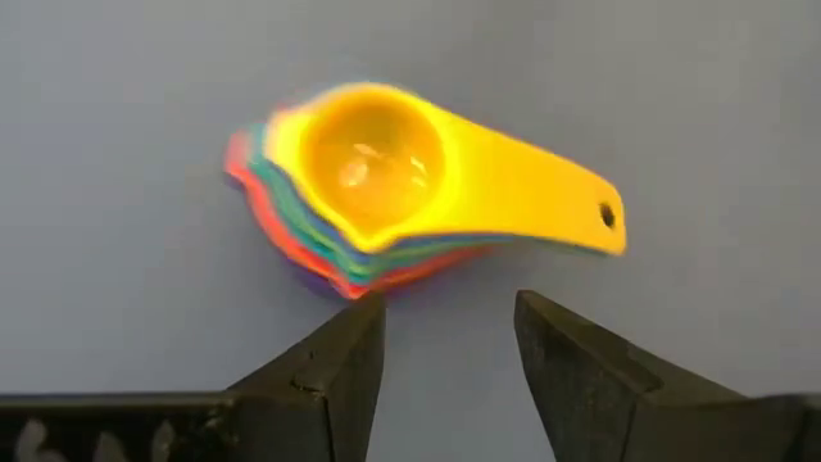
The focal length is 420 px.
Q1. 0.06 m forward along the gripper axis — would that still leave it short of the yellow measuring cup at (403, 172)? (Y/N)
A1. N.

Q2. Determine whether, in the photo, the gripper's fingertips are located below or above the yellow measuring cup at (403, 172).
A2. Below.

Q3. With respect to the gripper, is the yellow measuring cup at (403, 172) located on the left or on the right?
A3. Left.

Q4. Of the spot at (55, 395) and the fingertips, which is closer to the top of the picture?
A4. The fingertips.

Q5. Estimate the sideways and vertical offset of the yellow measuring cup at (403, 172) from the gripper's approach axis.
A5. 0.014 m to the left; 0.027 m up.

